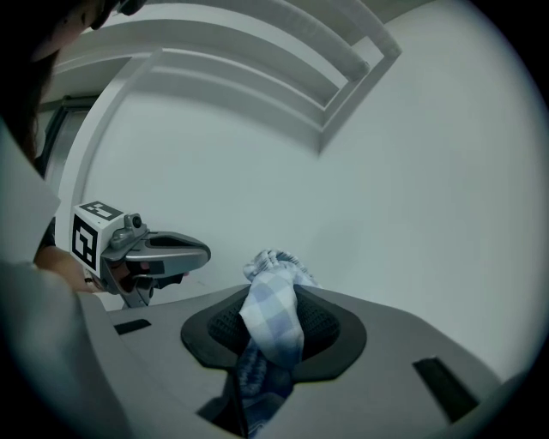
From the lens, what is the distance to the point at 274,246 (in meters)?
0.52

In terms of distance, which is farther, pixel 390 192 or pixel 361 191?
pixel 361 191

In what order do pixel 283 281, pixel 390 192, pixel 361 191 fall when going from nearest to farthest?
pixel 283 281 < pixel 390 192 < pixel 361 191

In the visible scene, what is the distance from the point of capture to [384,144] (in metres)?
0.30

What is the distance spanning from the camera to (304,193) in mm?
574

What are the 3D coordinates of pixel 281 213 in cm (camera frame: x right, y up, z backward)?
(2.5, 2.8, -52.5)

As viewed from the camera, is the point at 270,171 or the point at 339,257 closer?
the point at 339,257

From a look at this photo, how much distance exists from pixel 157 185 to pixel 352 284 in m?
0.68

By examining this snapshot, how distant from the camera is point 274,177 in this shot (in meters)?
0.51

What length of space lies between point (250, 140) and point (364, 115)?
0.47m

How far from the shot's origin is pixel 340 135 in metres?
0.48

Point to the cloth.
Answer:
[274, 320]

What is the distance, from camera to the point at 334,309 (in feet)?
0.20

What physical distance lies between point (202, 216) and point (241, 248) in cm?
17.4

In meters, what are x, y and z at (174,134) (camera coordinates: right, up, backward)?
(-0.352, 0.300, -0.335)

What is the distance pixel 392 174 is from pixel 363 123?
0.867 ft

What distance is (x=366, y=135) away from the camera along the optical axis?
0.36m

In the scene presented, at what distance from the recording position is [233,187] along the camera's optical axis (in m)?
0.44
